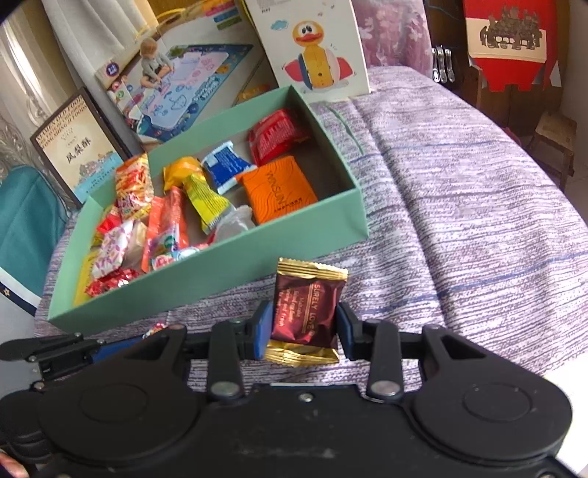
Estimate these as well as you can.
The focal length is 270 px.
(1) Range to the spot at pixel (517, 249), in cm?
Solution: approx. 17.3 centimetres
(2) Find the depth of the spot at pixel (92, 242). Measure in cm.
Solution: approx. 33.4 centimetres
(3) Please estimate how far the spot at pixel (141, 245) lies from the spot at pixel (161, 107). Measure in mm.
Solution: approx. 306 millimetres
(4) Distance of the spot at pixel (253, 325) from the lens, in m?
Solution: approx. 0.098 metres
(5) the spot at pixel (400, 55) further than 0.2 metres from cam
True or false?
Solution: true
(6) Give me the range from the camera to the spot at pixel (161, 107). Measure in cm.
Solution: approx. 42.1 centimetres
